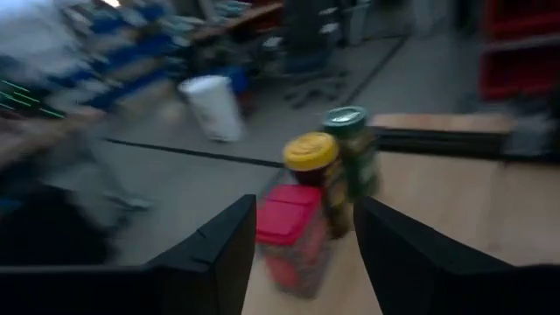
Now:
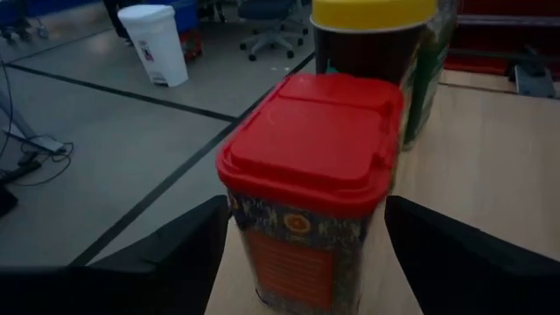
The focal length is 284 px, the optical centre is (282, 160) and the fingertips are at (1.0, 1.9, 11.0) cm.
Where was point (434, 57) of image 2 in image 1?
[359, 158]
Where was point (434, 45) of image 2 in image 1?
[356, 153]
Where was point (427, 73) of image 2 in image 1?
[357, 167]
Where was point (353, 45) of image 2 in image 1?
[306, 175]
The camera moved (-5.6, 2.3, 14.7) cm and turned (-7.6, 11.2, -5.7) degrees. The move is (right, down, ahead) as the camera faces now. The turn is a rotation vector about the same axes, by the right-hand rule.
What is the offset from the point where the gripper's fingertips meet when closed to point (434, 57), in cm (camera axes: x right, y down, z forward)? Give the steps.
Match in image 1: (359, 158)
Lens distortion: small
Corrected for the turn = (359, 158) rotated by (7.6, -11.2, 5.7) degrees = (304, 125)
Shift in x = 304 − 434 = -130 px
Pixels from centre = 304 − 282 = 22 px
Depth = (focal length × move right − pixels from centre × move ahead) / shift = (284 × (-5.6) − 22 × 14.7) / (-130) = (-1590.4 − 323.4) / (-130) = -1913.8 / (-130) = 14.7 cm
Right of the camera = (x − centre x) × depth / focal length = (434 − 282) × 14.7 / 284 = 7.9 cm
Down from the camera = (y − centre y) × depth / focal length = (57 − 160) × 14.7 / 284 = -5.3 cm
Offset = (right, down, depth) − fingertips = (7.9, -5.3, 14.7) − (1.0, 1.9, 11.0) = (6.9, -7.2, 3.7) cm
Between the fingers? no
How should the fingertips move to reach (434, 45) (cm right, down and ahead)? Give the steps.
Match in image 1: (356, 153)
Lens distortion: small
Corrected for the turn = (356, 153) rotated by (7.6, -11.2, 5.7) degrees = (302, 120)
Shift in x = 302 − 434 = -132 px
Pixels from centre = 302 − 282 = 20 px
Depth = (focal length × move right − pixels from centre × move ahead) / shift = (284 × (-5.6) − 20 × 14.7) / (-132) = (-1590.4 − 294) / (-132) = -1884.4 / (-132) = 14.3 cm
Right of the camera = (x − centre x) × depth / focal length = (434 − 282) × 14.3 / 284 = 7.7 cm
Down from the camera = (y − centre y) × depth / focal length = (45 − 160) × 14.3 / 284 = -5.8 cm
Offset = (right, down, depth) − fingertips = (7.7, -5.8, 14.3) − (1.0, 1.9, 11.0) = (6.7, -7.7, 3.3) cm
Between the fingers? no
